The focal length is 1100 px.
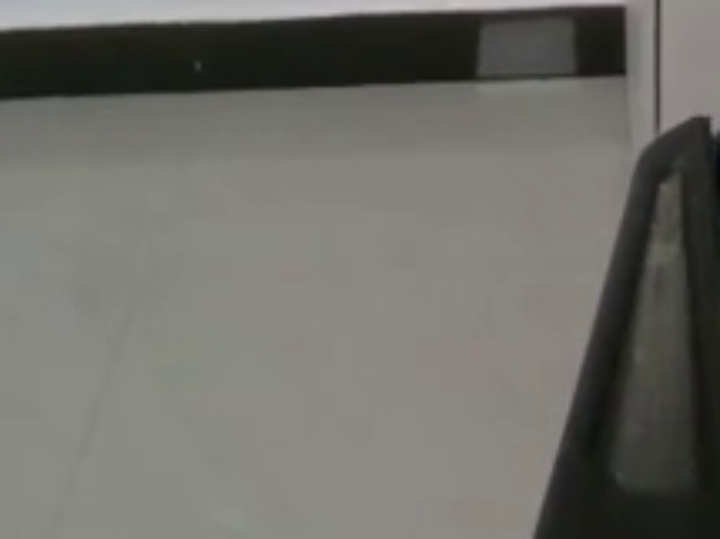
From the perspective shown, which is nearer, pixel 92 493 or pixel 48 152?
pixel 92 493

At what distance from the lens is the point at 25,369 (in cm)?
67.1

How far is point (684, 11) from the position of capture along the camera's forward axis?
1.578 feet

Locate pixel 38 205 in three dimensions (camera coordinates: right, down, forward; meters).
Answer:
(-0.196, -0.042, 0.757)

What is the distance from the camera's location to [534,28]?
734mm

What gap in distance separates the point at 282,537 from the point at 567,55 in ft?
1.228

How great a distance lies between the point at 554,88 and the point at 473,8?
7.7 cm

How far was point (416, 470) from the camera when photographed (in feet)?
1.891

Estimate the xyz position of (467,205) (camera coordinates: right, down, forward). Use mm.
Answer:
(68, -40, 693)

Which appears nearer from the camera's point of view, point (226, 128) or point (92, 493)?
point (92, 493)

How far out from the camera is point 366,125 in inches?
29.68

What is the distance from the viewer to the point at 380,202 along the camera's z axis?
2.320 ft

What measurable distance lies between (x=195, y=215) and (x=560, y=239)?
0.229m

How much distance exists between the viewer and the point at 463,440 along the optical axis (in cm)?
58.3

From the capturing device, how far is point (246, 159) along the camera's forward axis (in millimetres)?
752

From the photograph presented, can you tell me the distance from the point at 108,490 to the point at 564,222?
290 millimetres

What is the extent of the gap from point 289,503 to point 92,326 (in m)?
0.178

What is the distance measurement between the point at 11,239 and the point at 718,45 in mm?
457

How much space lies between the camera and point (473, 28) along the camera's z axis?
741 mm

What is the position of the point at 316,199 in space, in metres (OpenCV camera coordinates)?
(-0.025, -0.045, 0.716)
